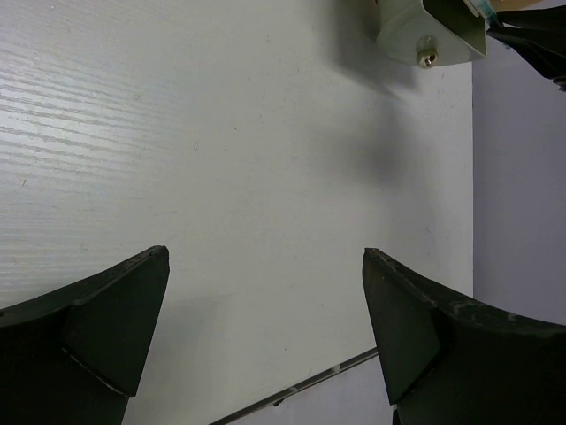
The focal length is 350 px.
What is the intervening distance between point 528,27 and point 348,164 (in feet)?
0.648

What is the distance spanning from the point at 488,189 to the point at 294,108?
592 mm

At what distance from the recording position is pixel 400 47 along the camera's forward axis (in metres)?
0.367

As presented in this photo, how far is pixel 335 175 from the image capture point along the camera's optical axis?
363 millimetres

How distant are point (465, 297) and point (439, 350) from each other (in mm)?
19

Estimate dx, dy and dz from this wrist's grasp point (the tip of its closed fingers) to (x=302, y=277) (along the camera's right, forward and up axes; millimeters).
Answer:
(29, 176, -41)

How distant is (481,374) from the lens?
6.2 centimetres

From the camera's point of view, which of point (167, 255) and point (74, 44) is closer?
point (167, 255)

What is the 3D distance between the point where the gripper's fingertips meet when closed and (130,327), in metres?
0.060

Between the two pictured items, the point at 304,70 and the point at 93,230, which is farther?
the point at 304,70

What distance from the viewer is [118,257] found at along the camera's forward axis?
0.680 ft

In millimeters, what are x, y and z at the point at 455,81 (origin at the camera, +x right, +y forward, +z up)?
(325, 625, 243)

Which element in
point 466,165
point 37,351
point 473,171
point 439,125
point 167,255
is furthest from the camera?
point 473,171

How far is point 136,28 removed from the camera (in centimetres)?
21.5

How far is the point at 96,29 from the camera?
0.652 feet

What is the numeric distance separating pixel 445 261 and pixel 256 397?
1.421ft

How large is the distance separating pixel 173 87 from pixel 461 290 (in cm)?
63.0

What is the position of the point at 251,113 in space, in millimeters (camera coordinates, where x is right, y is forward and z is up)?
(-20, 282, 83)

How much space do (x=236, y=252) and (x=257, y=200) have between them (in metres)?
0.047

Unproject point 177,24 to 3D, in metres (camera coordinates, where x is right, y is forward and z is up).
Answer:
(-0.068, 0.235, 0.131)

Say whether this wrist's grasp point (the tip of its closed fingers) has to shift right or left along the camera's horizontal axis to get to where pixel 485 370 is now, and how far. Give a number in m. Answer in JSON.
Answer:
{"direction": "right", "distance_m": 0.042}

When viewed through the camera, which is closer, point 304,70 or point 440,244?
point 304,70

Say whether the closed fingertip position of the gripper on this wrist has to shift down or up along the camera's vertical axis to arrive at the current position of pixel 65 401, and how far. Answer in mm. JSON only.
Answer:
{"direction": "down", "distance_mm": 26}

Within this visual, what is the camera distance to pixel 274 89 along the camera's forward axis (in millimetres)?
300

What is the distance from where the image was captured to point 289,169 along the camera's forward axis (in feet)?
1.028

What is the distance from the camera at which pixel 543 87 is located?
664 mm

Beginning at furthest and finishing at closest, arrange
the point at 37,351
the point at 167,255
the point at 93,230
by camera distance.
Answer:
1. the point at 93,230
2. the point at 167,255
3. the point at 37,351
